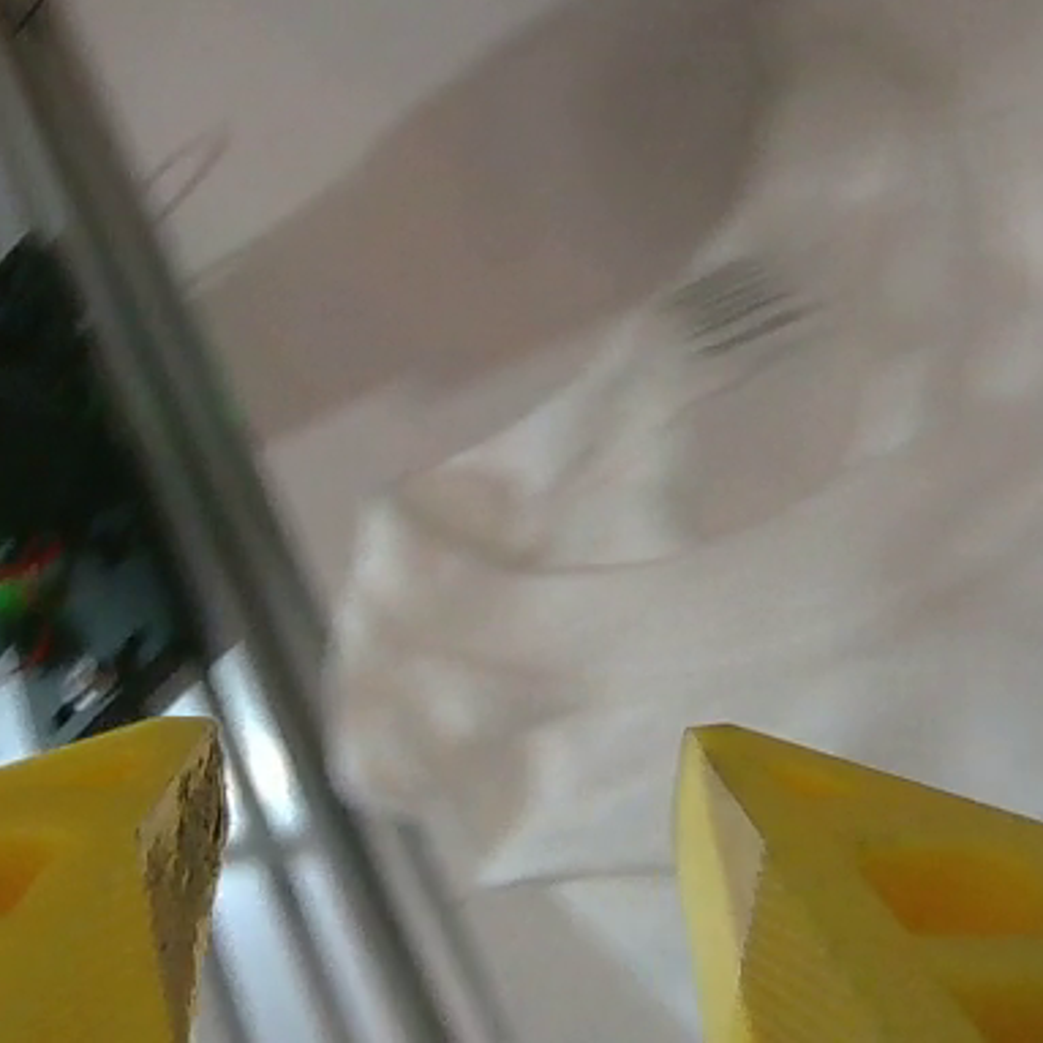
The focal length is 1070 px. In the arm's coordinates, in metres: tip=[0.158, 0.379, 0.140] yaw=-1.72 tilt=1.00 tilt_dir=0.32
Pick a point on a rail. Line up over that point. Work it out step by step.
Rail: pixel (186, 428)
Where the gripper would land: (858, 796)
Gap right in the picture ≈ -0.193 m
Gap up in the picture ≈ 0.108 m
Picture right, in the arm's axes = (cos(yaw), sin(yaw)) = (cos(-1.72), sin(-1.72)) = (-0.149, -0.989)
Picture up, in the arm's axes = (-sin(yaw), cos(yaw)) = (0.989, -0.149)
Move = gap right * picture right + gap up * picture up = -0.193 * (-0.149, -0.989) + 0.108 * (0.989, -0.149) = (0.136, 0.175) m
Goal = tip + move = (0.158, 0.379) + (0.136, 0.175) = (0.294, 0.554) m
Distance to move = sqrt(0.136^2 + 0.175^2) = 0.222 m
Lined up before moving (within 0.02 m)? 0.222 >= 0.02, so no
